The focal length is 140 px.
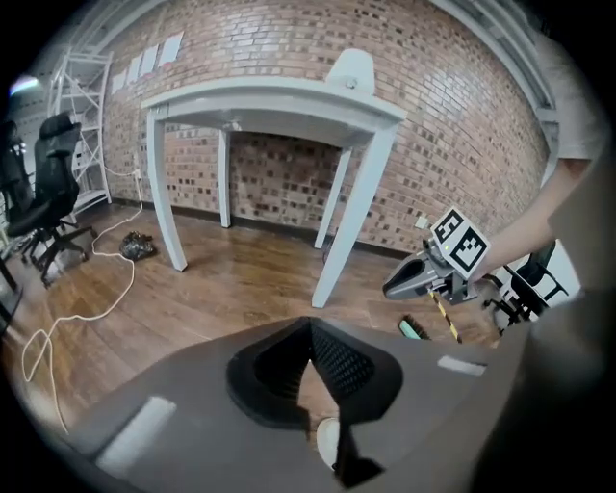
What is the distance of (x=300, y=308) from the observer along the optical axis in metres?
0.618

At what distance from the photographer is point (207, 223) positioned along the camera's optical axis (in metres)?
1.022

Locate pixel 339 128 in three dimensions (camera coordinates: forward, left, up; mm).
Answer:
(342, -91, 333)

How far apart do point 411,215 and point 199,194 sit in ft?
5.434

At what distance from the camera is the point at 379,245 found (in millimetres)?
1126

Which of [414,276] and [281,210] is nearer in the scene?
[414,276]

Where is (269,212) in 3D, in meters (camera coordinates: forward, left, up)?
(1.023, 0.271, 0.242)

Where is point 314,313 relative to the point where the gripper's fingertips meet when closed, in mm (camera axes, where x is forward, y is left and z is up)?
(500, -23, -248)

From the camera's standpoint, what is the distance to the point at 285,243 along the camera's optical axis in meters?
1.033

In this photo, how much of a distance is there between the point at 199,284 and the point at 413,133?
1.502 meters

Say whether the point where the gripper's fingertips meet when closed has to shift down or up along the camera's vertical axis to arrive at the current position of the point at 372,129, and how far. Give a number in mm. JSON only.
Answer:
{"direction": "up", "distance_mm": 331}

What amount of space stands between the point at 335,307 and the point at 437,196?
1123 mm

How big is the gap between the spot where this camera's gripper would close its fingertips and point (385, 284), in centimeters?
21.3

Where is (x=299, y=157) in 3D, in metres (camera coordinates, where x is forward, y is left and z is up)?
(0.818, 0.046, 0.546)

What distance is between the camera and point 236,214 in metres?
1.038

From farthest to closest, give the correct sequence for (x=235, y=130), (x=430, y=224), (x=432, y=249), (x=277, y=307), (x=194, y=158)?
(x=430, y=224), (x=194, y=158), (x=235, y=130), (x=277, y=307), (x=432, y=249)

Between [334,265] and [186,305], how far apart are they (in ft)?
2.078

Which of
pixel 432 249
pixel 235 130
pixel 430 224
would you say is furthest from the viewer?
pixel 430 224

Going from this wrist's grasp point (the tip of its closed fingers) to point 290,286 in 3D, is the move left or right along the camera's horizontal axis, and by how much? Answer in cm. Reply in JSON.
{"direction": "left", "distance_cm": 9.5}

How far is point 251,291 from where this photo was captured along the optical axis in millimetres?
639

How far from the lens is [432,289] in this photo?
0.637 ft

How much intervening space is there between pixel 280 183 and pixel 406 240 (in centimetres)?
109.4

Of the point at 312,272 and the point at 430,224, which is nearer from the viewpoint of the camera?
the point at 312,272

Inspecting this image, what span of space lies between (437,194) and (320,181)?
91.2cm

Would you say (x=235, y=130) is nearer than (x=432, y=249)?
No

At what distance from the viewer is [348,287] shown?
31.13 inches

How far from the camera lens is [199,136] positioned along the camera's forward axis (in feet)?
2.380
